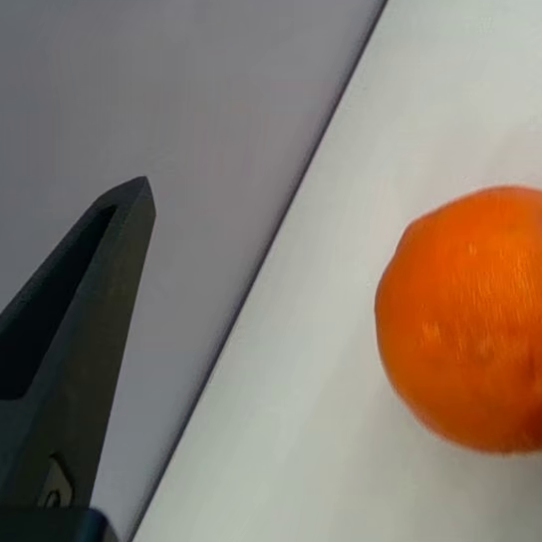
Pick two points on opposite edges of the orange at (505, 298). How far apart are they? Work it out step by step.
True size: about 6.6 cm
Edge pixels: (482, 189), (539, 450)
Apparent size = sqrt((539 - 482)^2 + (450 - 189)^2) = 267 px
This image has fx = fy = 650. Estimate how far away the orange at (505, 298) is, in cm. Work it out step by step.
Depth = focal length * true size / apparent size = 650 * 6.6 / 267 = 16.1 cm
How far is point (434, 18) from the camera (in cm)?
24.5
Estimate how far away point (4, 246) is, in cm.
16.6
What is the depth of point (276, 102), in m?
0.229
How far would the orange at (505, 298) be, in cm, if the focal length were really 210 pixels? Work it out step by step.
Depth = focal length * true size / apparent size = 210 * 6.6 / 267 = 5.2 cm
